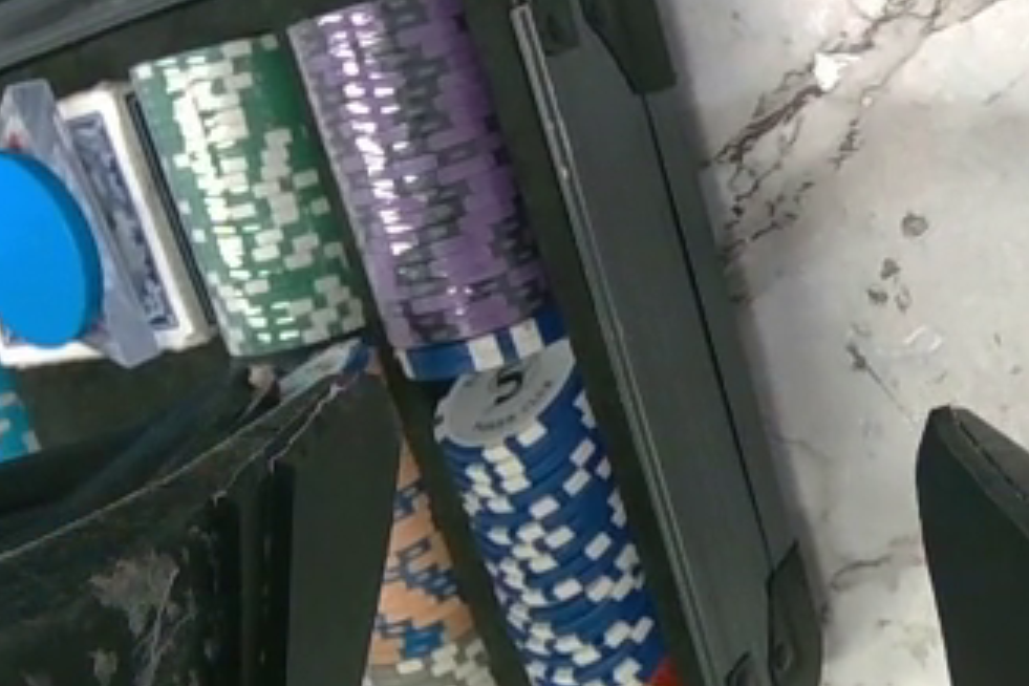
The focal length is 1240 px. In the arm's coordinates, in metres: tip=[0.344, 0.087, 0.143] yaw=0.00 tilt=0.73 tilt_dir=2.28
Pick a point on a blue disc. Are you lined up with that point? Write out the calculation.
Blue disc: at (23, 228)
Going straight down, the gripper lands at: (981, 188)
Error right in the picture ≈ -0.207 m
Error up in the picture ≈ -0.016 m
Picture right, in the arm's axes = (cos(yaw), sin(yaw)) = (cos(0.00), sin(0.00)) = (1.000, 0.000)
Picture up, in the arm's axes = (-sin(yaw), cos(yaw)) = (0.000, 1.000)
Move = error right × picture right + error up × picture up = -0.207 × (1.000, 0.000) + (-0.016) × (0.000, 1.000) = (-0.207, -0.016) m
Goal = tip + move = (0.344, 0.087) + (-0.207, -0.016) = (0.137, 0.071) m
Length of the move = √((-0.207)² + (-0.016)²) = 0.208 m
Lined up (within 0.02 m)? 0.208 ≥ 0.02, so no
